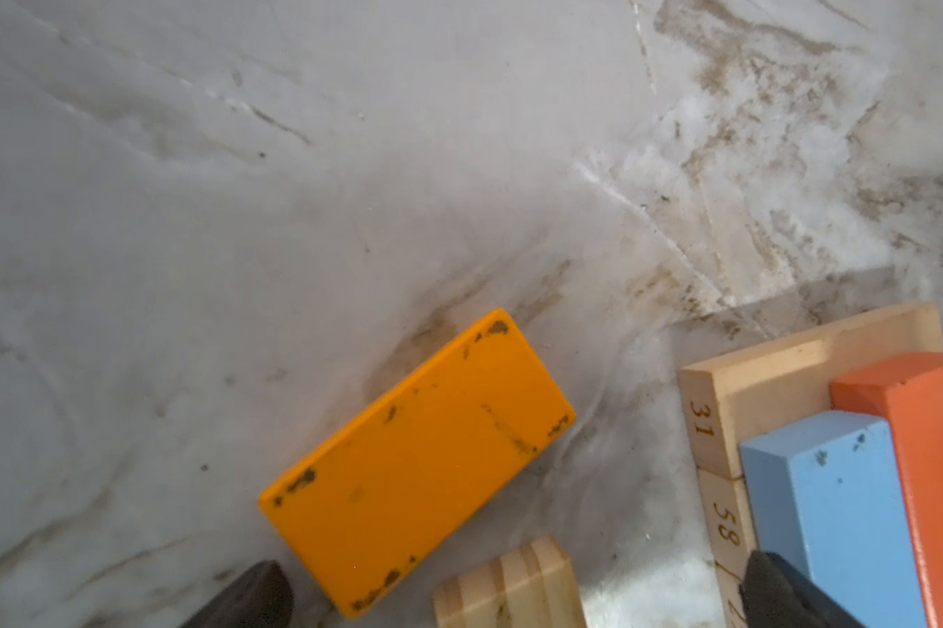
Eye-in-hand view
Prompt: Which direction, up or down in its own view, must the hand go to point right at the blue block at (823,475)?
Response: up

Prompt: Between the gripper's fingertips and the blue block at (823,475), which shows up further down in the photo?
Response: the gripper's fingertips

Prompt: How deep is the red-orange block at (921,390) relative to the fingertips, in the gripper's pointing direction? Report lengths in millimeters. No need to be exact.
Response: 27

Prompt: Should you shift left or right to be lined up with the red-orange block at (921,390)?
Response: right

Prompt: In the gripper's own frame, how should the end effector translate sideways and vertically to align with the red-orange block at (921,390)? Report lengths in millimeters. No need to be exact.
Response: right: 93 / up: 25

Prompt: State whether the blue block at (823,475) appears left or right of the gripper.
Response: right

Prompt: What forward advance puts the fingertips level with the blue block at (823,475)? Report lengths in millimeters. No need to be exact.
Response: 14

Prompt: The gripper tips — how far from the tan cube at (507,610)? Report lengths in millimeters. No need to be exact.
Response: 6

